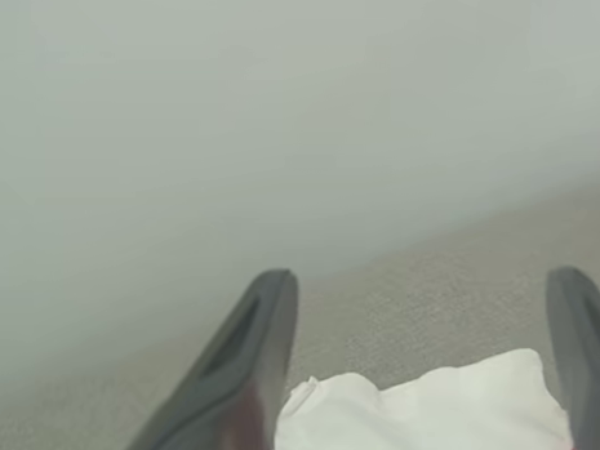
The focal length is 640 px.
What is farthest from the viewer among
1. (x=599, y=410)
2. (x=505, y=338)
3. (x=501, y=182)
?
(x=501, y=182)

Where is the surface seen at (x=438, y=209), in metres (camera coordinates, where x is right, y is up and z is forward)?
(0.143, 0.017, 0.645)

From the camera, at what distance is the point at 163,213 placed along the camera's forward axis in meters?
0.557

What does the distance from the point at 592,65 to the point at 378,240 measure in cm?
29.9

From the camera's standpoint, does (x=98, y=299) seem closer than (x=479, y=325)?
No

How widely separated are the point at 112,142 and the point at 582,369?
1.588ft

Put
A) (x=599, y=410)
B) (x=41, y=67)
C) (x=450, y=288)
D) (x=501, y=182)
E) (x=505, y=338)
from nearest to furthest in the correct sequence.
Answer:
(x=599, y=410)
(x=505, y=338)
(x=450, y=288)
(x=41, y=67)
(x=501, y=182)

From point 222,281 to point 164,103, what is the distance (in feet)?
0.552

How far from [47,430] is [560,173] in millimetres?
557

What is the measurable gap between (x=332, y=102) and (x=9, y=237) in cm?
27.0

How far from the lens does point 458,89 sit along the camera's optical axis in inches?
23.38

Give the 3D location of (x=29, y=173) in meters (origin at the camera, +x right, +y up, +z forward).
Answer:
(-0.192, 0.037, 0.513)

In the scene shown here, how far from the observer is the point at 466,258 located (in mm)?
419

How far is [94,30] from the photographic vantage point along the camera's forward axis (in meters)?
0.483

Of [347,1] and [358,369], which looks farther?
[347,1]

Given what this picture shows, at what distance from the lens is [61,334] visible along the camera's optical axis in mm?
576

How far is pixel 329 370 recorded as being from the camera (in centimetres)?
34.2

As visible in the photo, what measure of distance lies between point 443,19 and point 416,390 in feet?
1.232

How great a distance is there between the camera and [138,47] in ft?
1.629

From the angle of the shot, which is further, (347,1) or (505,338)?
(347,1)

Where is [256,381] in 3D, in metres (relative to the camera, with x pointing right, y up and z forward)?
(-0.006, -0.021, 0.087)

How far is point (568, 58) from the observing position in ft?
2.037

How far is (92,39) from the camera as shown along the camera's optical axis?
486mm
